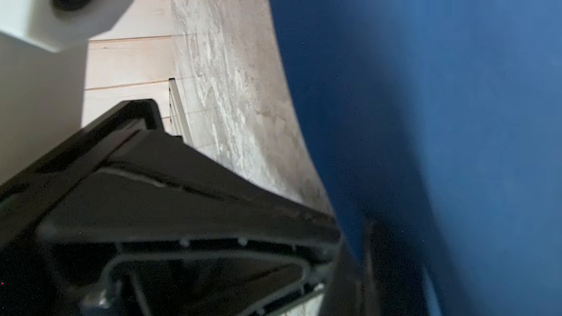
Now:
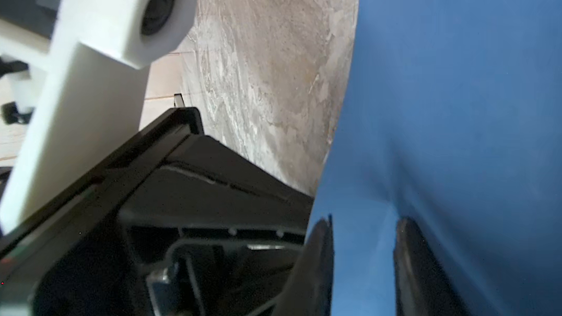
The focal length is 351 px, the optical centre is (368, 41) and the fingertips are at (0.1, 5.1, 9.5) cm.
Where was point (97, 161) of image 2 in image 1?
[23, 165]
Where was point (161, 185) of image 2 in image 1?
[96, 192]
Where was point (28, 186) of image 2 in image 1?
out of view
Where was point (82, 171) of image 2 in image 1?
[3, 178]
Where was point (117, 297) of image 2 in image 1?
out of view
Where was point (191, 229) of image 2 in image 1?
[132, 243]
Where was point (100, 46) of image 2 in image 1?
out of view
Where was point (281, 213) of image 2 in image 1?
[244, 217]
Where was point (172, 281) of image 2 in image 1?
[114, 304]
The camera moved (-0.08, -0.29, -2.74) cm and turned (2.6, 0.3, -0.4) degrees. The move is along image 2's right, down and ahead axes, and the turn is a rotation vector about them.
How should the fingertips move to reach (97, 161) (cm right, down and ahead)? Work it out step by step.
Match in image 1: (23, 165)
Lens distortion: small
Corrected for the turn = (23, 165) rotated by (-2.6, -0.3, 0.4) degrees = (12, 181)
Shift in x = 12 − 97 = -85 px
Pixels from centre = 12 − 368 = -356 px
Depth = (focal length × move right − pixels from centre × move ahead) ÷ shift = (351 × (-0.08) − (-356) × (-2.74)) ÷ (-85) = (-28.08 − 975.44) ÷ (-85) = -1003.52 ÷ (-85) = 11.8 cm
Right of the camera ≈ -9.1 cm
Down from the camera ≈ 3.8 cm
From the fingertips = (right, down, depth) − fingertips = (-9.1, 3.8, 11.8) − (0.1, 5.1, 9.5) = (-9.2, -1.3, 2.3) cm
Would closing now pinch that exact spot? no
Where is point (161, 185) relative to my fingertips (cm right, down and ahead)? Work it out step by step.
Match in image 1: (96, 192)
Lens distortion: small
Corrected for the turn = (96, 192) rotated by (-2.6, -0.3, 0.4) degrees = (86, 210)
Shift in x = 86 − 161 = -75 px
Pixels from centre = 86 − 368 = -282 px
Depth = (focal length × move right − pixels from centre × move ahead) ÷ shift = (351 × (-0.08) − (-282) × (-2.74)) ÷ (-75) = (-28.08 − 772.68) ÷ (-75) = -800.76 ÷ (-75) = 10.7 cm
Right of the camera ≈ -6.3 cm
Down from the camera ≈ 4.1 cm
From the fingertips = (right, down, depth) − fingertips = (-6.3, 4.1, 10.7) − (0.1, 5.1, 9.5) = (-6.4, -1.0, 1.2) cm
Would closing now pinch that exact spot? no
